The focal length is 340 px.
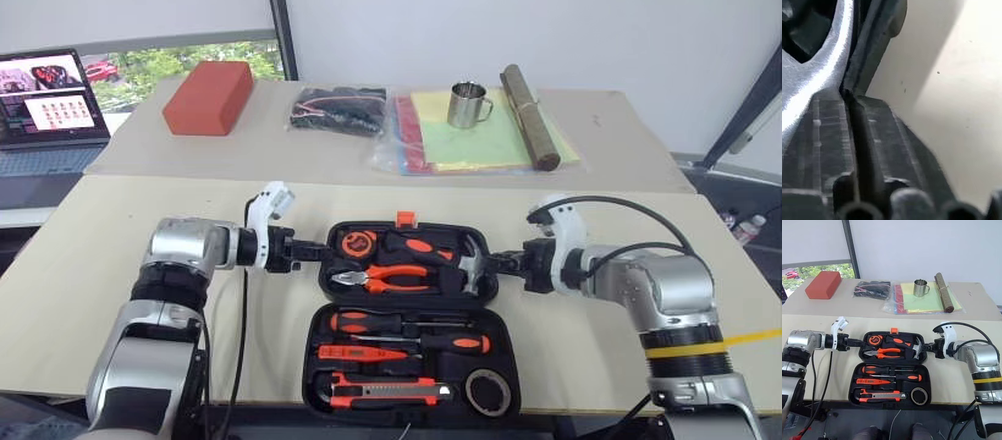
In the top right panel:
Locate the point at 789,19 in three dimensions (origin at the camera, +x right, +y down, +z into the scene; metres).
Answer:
(-0.035, -0.032, 0.115)

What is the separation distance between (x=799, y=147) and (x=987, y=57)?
0.081 meters

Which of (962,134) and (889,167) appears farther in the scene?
(962,134)

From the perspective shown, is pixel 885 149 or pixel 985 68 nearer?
pixel 885 149

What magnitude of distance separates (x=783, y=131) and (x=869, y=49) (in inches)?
1.51

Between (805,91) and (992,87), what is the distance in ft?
0.209

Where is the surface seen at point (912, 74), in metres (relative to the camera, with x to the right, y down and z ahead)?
(0.007, -0.013, 0.128)

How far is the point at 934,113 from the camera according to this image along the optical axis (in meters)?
0.124

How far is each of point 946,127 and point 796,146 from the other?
64 millimetres

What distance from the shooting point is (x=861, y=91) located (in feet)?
0.375

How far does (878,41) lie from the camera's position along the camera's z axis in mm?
113

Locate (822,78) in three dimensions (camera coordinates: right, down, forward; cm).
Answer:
(-2.2, -1.0, 10.8)

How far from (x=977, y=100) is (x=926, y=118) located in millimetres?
18

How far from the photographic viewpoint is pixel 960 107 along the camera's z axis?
0.125 metres

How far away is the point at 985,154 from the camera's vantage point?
12.1cm

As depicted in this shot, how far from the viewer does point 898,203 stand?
6.2 cm

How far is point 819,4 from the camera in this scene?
12.6cm

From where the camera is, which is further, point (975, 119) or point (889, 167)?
point (975, 119)

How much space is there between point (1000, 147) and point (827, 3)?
0.262ft

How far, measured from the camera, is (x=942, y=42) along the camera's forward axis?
130mm

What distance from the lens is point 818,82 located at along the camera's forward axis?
107mm
